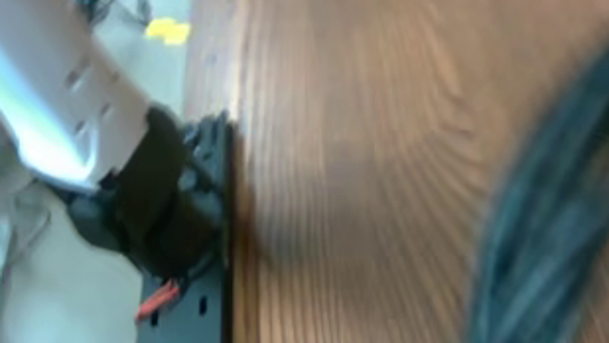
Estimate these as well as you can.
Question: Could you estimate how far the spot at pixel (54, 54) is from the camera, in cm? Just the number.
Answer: 31.8

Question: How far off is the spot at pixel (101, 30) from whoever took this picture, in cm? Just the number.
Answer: 268.8

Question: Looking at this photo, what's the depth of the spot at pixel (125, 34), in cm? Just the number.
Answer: 258.6

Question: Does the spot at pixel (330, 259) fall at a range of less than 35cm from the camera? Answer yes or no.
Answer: no

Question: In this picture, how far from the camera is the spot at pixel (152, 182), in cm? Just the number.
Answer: 40.0

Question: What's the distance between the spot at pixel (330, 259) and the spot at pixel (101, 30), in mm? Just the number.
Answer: 2455

